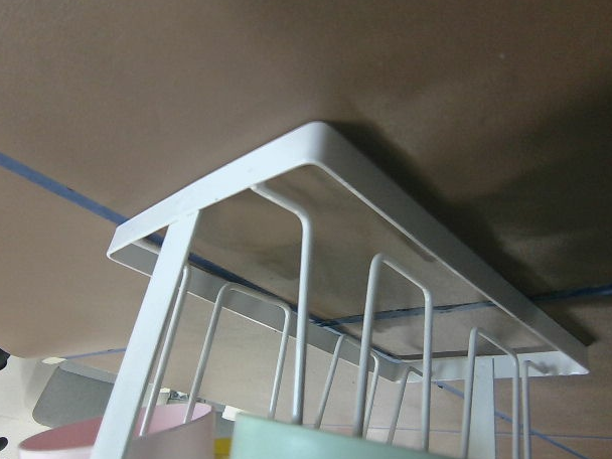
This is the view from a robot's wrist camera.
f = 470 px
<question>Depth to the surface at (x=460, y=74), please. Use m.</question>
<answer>0.112 m</answer>
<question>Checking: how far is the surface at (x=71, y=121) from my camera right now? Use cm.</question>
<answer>15.1 cm</answer>
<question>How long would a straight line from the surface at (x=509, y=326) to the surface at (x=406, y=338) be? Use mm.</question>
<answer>69 mm</answer>
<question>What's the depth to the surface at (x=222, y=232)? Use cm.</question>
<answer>20.4 cm</answer>
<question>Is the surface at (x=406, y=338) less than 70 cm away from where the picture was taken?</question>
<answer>yes</answer>
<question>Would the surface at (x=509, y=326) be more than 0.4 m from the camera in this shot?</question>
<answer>no</answer>
